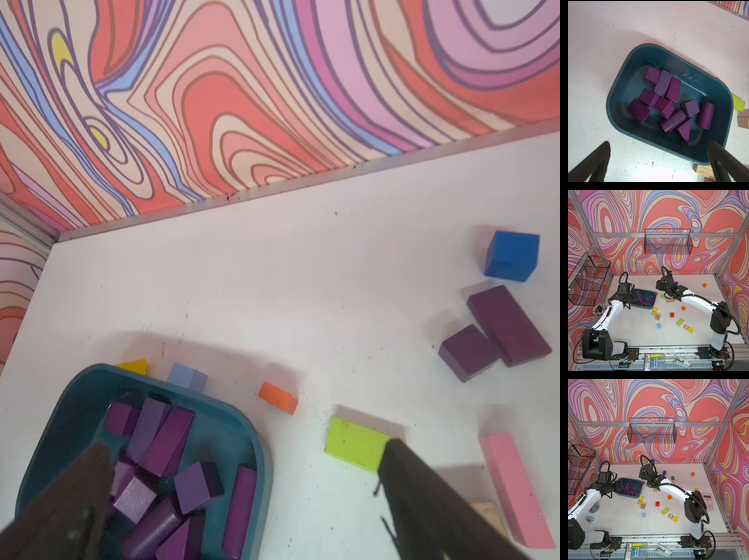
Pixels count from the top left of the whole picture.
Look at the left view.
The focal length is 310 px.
What 3D move, in the hand's own frame, puts the fingertips on the storage bin at column 263, row 466? I need it in inches.
right 0.5 in, down 5.5 in and forward 3.7 in

If the gripper moves 3 in in the direction it points, is it still short of the blue cube at column 510, row 255, or not? Yes or no?
yes

Where does the blue cube at column 510, row 255 sit laterally compared with the fingertips? I need it in inches.
right 9.0 in

